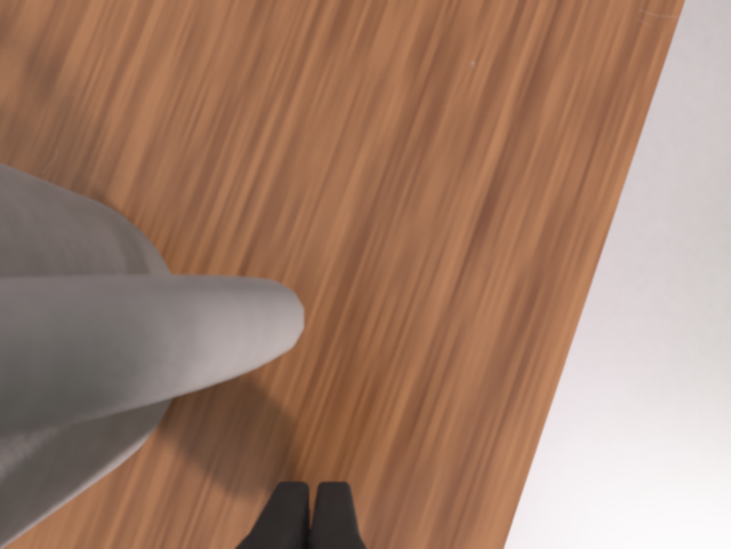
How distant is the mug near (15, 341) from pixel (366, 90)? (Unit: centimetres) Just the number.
11.3
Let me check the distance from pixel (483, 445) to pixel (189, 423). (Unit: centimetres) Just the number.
7.4
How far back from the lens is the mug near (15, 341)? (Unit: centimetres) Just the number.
2.5
